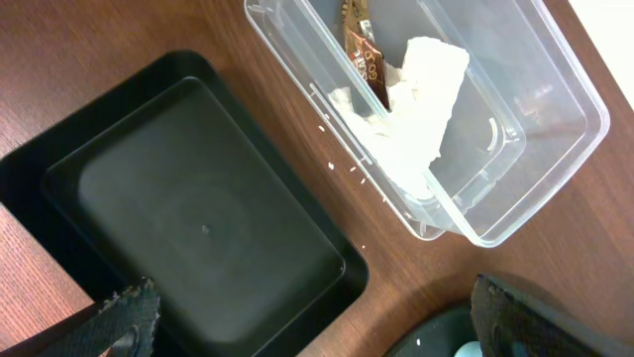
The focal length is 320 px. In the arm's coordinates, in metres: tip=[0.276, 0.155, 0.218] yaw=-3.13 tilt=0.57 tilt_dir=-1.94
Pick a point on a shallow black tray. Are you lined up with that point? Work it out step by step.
Shallow black tray: pixel (155, 191)
Spot straight below the gripper: (262, 229)
Offset right in the picture ≈ -0.100 m
Offset up in the picture ≈ 0.035 m
Picture right, in the arm's axes = (cos(yaw), sin(yaw)) = (cos(-3.13), sin(-3.13)) = (-1.000, -0.012)
Picture up, in the arm's axes = (-sin(yaw), cos(yaw)) = (0.012, -1.000)
Move = offset right * picture right + offset up * picture up = -0.100 * (-1.000, -0.012) + 0.035 * (0.012, -1.000) = (0.100, -0.034) m
Goal = tip + move = (0.276, 0.155) + (0.100, -0.034) = (0.376, 0.121) m
Length of the move = sqrt(0.100^2 + (-0.034)^2) = 0.106 m
Lined up (within 0.02 m)? 0.106 >= 0.02, so no
